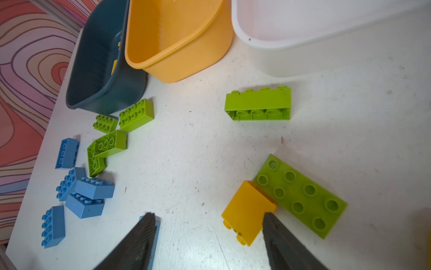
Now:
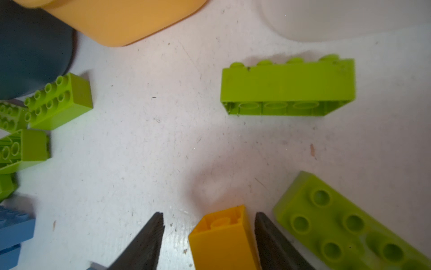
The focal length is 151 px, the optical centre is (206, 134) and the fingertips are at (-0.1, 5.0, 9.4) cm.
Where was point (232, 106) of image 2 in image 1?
[234, 115]
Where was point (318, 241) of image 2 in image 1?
[272, 188]
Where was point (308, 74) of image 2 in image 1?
[269, 95]
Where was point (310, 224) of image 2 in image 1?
[267, 179]
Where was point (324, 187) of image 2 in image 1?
[275, 158]
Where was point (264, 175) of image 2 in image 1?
[252, 156]
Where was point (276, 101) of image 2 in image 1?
[255, 109]
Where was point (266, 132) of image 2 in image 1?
[255, 130]
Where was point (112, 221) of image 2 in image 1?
[160, 186]
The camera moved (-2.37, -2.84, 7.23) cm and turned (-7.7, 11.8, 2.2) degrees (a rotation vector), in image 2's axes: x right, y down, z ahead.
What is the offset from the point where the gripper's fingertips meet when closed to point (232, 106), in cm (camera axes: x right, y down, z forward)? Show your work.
In image 1: (234, 115)
Lens distortion: small
With the camera's turn undone = (234, 115) rotated by (7.7, -11.8, -2.2) degrees = (202, 94)
Disparity in x = 202 - 232 = -30 px
Pixels from centre = 202 - 206 = -4 px
Depth = (focal length * move right - pixels from centre * move ahead) / disparity = (151 * (-2.37) - (-4) * 7.23) / (-30) = (-357.87 - (-28.92)) / (-30) = -328.95 / (-30) = 11.0 cm
Right of the camera = (x - centre x) * depth / focal length = (232 - 206) * 11.0 / 151 = 1.9 cm
Down from the camera = (y - centre y) * depth / focal length = (106 - 134) * 11.0 / 151 = -2.0 cm
From the fingertips = (right, down, depth) - fingertips = (1.9, -2.0, 11.0) - (-0.1, 5.0, 9.4) = (2.0, -7.0, 1.6) cm
Between the fingers? no
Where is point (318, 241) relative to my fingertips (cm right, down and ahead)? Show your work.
In image 1: (272, 188)
Lens distortion: small
With the camera's turn undone = (272, 188) rotated by (7.7, -11.8, -2.2) degrees = (237, 162)
Disparity in x = 237 - 318 = -81 px
Pixels from centre = 237 - 206 = 31 px
Depth = (focal length * move right - pixels from centre * move ahead) / disparity = (151 * (-2.37) - 31 * 7.23) / (-81) = (-357.87 - 224.13) / (-81) = -582 / (-81) = 7.2 cm
Right of the camera: about 5.4 cm
Down from the camera: about 4.8 cm
From the fingertips = (right, down, depth) - fingertips = (5.4, 4.8, 7.2) - (-0.1, 5.0, 9.4) = (5.5, -0.2, -2.2) cm
Between the fingers? no
